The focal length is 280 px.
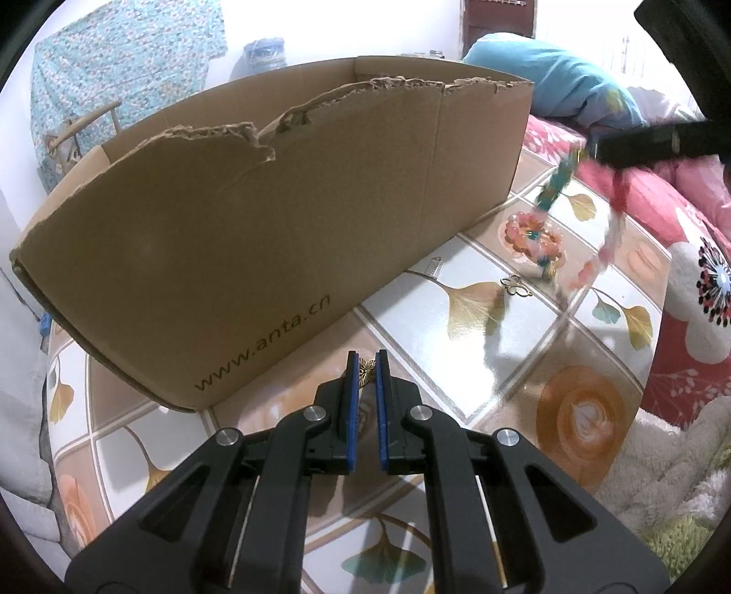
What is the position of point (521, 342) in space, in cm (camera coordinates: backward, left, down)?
(-13.0, -8.1, 2.6)

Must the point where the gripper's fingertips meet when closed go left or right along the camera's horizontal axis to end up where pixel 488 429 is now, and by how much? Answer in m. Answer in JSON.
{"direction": "right", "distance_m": 0.053}

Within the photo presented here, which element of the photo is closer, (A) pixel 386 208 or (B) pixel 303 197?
(B) pixel 303 197

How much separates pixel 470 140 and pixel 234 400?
0.567 feet

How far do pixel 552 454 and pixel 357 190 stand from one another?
14.0 centimetres

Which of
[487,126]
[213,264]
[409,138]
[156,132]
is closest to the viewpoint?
[213,264]

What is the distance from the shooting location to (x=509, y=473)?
0.053 meters

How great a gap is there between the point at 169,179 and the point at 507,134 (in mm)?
182

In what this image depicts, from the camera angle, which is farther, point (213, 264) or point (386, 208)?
point (386, 208)

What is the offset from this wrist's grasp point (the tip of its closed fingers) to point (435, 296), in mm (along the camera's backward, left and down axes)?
(-19, -38, -32)

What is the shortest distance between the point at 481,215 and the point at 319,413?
0.178 metres

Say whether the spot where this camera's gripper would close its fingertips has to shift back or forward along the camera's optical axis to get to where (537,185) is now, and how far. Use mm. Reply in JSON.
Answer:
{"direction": "forward", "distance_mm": 97}

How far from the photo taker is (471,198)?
0.527 feet

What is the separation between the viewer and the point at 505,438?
0.064m

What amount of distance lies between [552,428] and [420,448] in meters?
0.081

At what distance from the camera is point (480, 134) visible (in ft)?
0.405

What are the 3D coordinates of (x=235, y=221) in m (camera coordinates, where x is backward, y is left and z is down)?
(-0.070, 0.036, -0.019)

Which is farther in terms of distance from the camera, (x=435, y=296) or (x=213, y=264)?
(x=435, y=296)

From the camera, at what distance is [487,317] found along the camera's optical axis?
0.462 feet

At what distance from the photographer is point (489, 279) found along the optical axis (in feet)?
0.517

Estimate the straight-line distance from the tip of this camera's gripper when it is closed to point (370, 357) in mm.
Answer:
5

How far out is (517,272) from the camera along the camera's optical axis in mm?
161

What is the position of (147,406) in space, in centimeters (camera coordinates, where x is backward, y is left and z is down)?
(-10.8, 12.0, 6.3)

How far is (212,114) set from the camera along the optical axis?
183 millimetres

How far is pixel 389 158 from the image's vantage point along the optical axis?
94 mm

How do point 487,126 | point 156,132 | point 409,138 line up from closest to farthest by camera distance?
point 409,138, point 487,126, point 156,132

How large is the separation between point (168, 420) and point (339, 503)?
0.309ft
